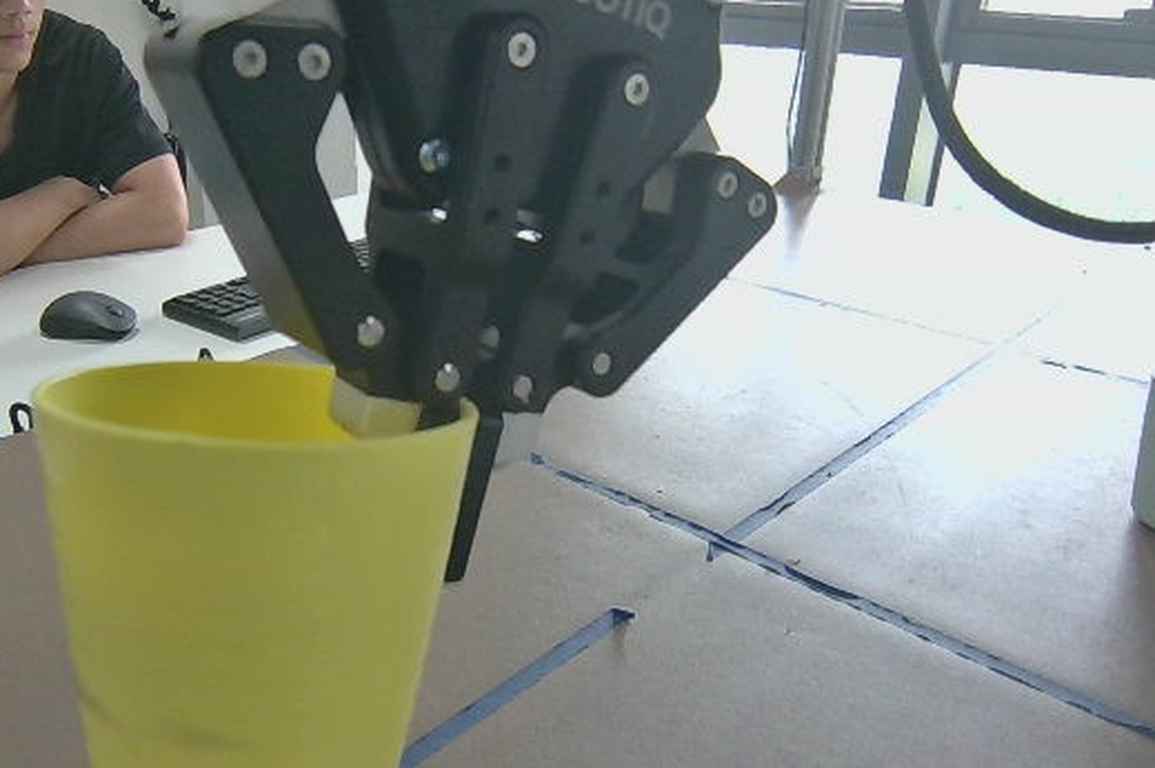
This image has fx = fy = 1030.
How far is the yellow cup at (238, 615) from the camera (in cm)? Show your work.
Physical size: about 7.4 cm
Endpoints: (65, 615), (434, 615)
Size in the image = 434 - 65 = 369 px
Depth = focal length * physical size / size in the image = 1030 * 7.4 / 369 = 20.7 cm
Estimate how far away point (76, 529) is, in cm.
20.5
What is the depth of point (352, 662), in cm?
20.1
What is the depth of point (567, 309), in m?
0.216
